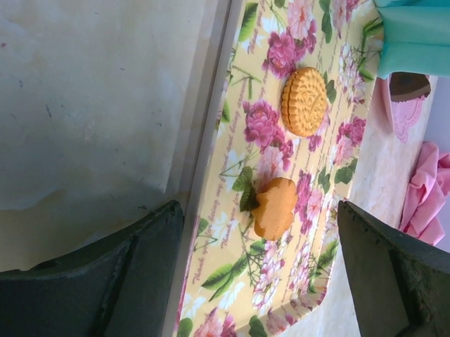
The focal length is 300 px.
- If you ran np.flipud on the photo, which side would the yellow snack at (305, 93) appear on, left or right?
- Right
- If the image were displayed upside down on a monitor, which of the yellow snack at (305, 93) or the orange leaf-shaped snack at (273, 215) would a viewer see further up the screen?
- The orange leaf-shaped snack
- To move the yellow snack at (305, 93) away from the middle of the image, do I slide it right or left?
- Right
